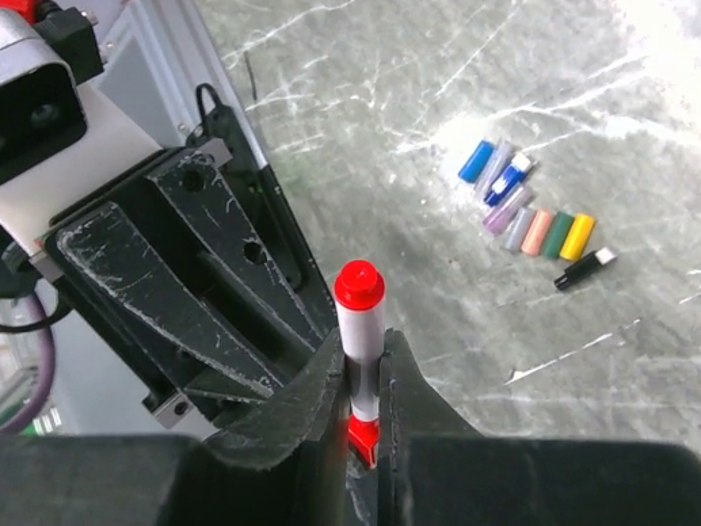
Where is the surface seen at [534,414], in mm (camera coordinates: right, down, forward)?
(130, 107, 367)

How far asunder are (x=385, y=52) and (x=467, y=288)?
0.199 m

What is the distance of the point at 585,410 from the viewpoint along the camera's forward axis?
347mm

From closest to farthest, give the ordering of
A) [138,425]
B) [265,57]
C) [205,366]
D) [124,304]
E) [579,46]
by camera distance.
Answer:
1. [124,304]
2. [205,366]
3. [579,46]
4. [265,57]
5. [138,425]

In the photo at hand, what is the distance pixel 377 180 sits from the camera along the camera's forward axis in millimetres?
436

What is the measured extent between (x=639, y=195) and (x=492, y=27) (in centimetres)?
15.7

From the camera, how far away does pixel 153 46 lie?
0.594 metres

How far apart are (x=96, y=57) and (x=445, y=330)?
0.983 feet

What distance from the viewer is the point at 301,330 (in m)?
0.188

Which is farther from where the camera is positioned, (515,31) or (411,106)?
(411,106)

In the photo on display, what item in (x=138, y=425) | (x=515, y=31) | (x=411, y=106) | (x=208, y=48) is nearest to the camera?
(x=515, y=31)

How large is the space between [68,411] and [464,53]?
0.683 metres

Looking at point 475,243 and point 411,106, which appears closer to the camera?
point 475,243

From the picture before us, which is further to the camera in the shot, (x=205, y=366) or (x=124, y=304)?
(x=205, y=366)

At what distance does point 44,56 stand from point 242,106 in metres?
0.378

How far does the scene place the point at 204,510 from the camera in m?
0.036

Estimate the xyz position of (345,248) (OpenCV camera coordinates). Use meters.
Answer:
(-0.004, -0.012, 0.459)

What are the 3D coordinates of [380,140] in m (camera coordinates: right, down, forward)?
(0.025, -0.099, 0.434)

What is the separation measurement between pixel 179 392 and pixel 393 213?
9.80 inches

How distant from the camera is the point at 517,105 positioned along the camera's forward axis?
0.366m

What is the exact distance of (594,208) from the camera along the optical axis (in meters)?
0.339

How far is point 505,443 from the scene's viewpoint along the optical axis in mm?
33

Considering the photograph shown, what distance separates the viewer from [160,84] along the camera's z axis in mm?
589
